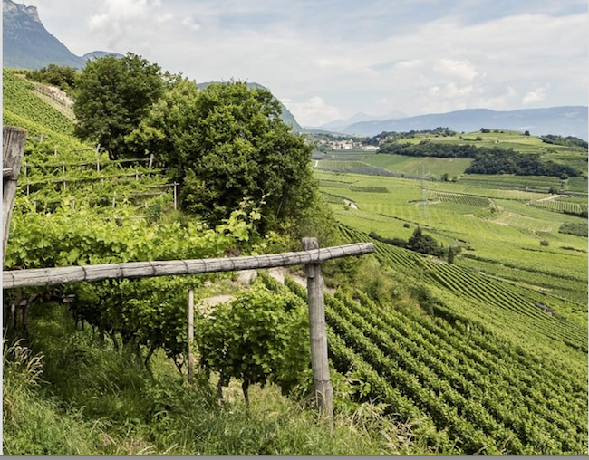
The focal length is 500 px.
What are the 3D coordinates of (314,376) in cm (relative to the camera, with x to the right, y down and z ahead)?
(16, 114, 389)

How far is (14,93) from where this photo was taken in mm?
31203

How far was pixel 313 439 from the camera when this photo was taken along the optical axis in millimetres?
3234

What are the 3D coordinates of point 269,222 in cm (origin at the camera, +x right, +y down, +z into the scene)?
(-83, -26, 1670)

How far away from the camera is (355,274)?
68.7 feet

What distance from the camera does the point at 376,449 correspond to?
3604 millimetres

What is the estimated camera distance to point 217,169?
15656 mm

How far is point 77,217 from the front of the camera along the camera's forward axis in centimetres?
528

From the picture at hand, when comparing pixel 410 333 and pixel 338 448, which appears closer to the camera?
pixel 338 448

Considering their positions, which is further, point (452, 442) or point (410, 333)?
point (410, 333)

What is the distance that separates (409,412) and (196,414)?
25.3 ft

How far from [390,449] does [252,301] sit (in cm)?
168

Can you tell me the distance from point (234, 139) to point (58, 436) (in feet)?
46.7

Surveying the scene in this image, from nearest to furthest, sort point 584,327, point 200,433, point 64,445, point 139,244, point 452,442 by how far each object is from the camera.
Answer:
1. point 64,445
2. point 200,433
3. point 139,244
4. point 452,442
5. point 584,327

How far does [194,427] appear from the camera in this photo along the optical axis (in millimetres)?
3424

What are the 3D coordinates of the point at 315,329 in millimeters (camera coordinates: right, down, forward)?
(163, 758, 3820)

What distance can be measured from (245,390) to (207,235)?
58.5 inches

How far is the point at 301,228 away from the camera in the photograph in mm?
18531

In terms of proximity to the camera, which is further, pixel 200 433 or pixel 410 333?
pixel 410 333

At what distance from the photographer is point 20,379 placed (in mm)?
3406

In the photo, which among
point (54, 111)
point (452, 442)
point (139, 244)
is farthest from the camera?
point (54, 111)

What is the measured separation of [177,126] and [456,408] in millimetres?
13227

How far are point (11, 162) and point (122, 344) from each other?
3.24m
